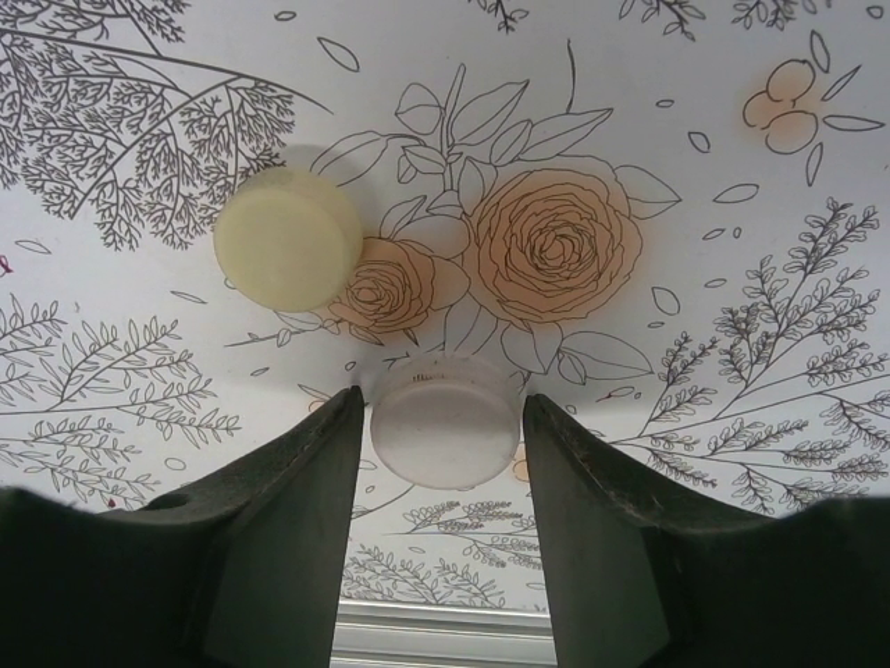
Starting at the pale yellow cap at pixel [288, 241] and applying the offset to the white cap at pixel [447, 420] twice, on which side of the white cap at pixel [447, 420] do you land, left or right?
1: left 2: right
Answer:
2: right
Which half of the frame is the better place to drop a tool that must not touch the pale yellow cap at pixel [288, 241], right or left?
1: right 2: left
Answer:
1: right
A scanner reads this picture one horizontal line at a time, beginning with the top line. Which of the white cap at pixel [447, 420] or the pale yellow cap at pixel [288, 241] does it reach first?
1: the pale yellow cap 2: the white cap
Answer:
1: the pale yellow cap
